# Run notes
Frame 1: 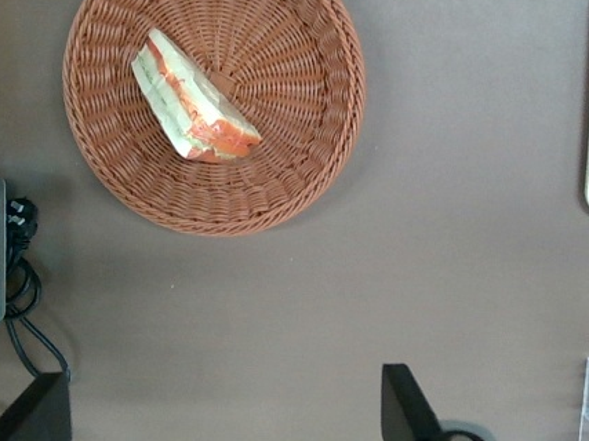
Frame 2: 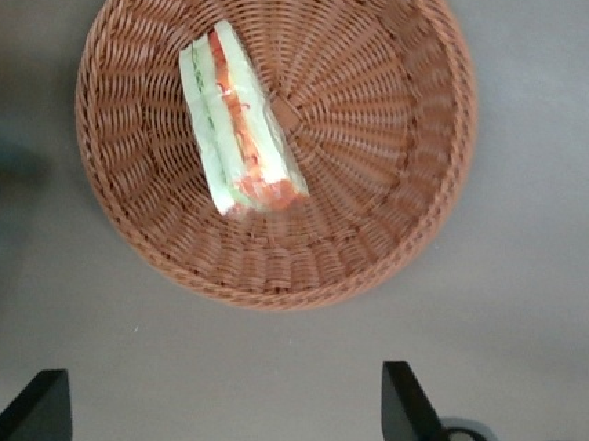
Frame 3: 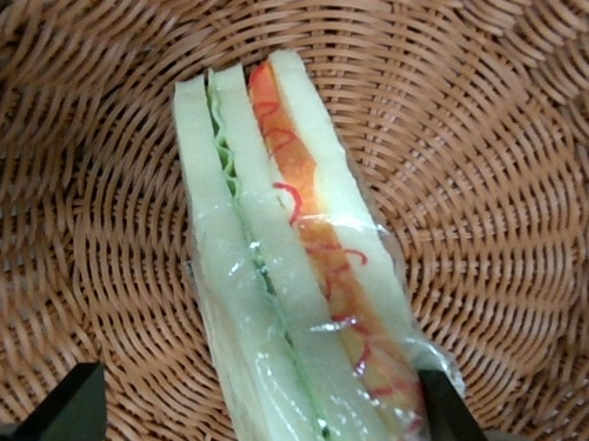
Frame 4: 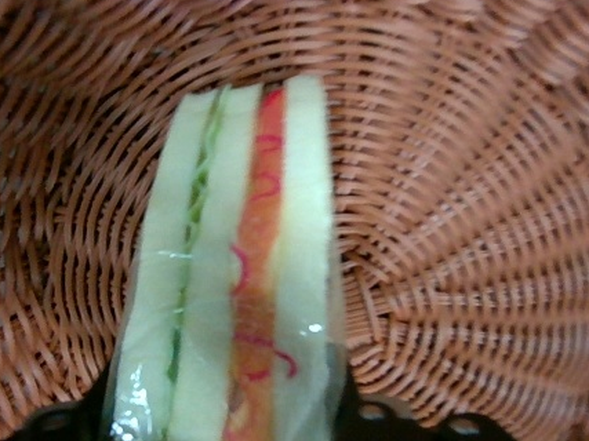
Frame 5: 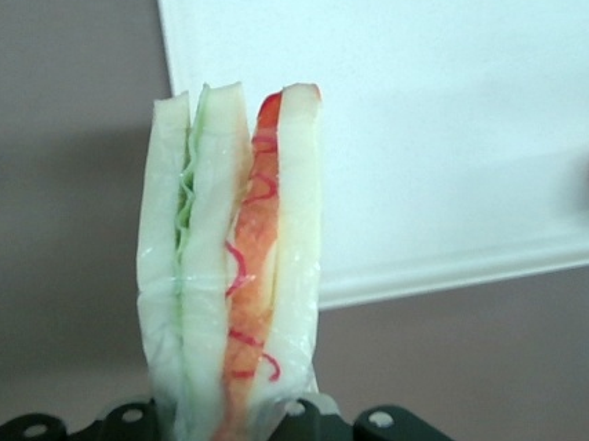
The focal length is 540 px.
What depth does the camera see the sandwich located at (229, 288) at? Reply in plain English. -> The depth at the sandwich located at (229, 288) is 4.6 inches.
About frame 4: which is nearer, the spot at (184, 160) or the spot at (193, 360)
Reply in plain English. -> Looking at the spot at (184, 160) and the spot at (193, 360), the camera sits closer to the spot at (193, 360).
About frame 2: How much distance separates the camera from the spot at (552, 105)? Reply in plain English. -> The spot at (552, 105) appears at a camera distance of 17.0 inches.
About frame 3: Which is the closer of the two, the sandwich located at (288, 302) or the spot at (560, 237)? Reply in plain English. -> Between the spot at (560, 237) and the sandwich located at (288, 302), the nearer to the camera turns out to be the sandwich located at (288, 302).
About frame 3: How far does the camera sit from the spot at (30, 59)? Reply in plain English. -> The depth at the spot at (30, 59) is 7.0 inches.
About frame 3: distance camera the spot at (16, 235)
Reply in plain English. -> Measured from the camera, the spot at (16, 235) is 8.3 inches away.
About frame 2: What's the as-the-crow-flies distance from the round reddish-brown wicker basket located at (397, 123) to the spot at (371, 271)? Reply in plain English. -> The spot at (371, 271) lies at a distance from the round reddish-brown wicker basket located at (397, 123) of about 4.8 inches.
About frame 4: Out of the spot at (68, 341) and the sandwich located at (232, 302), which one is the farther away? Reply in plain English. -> Out of the spot at (68, 341) and the sandwich located at (232, 302), the one further from the camera is the spot at (68, 341).
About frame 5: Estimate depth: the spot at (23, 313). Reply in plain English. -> The spot at (23, 313) has a depth from the camera of 13.1 inches.
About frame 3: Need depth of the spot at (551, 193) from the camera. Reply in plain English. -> The distance from the camera to the spot at (551, 193) is 8.4 inches.
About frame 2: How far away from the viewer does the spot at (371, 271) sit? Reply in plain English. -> The spot at (371, 271) appears at a camera distance of 16.3 inches.
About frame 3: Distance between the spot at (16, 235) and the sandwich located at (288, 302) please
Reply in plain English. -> The direct distance between the spot at (16, 235) and the sandwich located at (288, 302) works out to 5.0 inches.
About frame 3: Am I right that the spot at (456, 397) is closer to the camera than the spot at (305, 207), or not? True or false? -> true
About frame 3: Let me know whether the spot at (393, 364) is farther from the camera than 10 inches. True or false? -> false
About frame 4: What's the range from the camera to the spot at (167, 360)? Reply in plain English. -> The spot at (167, 360) is at a depth of 4.9 inches.
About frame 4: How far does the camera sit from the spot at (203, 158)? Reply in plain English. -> The spot at (203, 158) appears at a camera distance of 6.0 inches.
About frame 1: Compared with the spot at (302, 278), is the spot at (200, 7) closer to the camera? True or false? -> true
